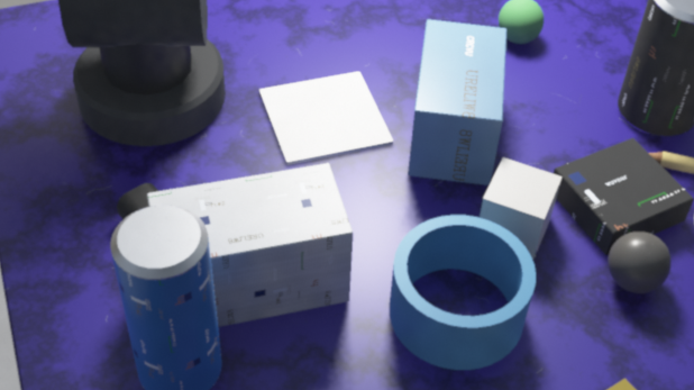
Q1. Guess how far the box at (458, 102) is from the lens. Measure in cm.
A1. 73.8

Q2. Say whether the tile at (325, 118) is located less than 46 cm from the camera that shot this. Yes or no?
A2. No.

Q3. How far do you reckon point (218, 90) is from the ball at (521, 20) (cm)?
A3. 26.8

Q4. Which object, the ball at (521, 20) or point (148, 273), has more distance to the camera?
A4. ball at (521, 20)

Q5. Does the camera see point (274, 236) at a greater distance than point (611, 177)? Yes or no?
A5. No.

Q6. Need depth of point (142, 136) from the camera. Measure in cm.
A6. 78.1

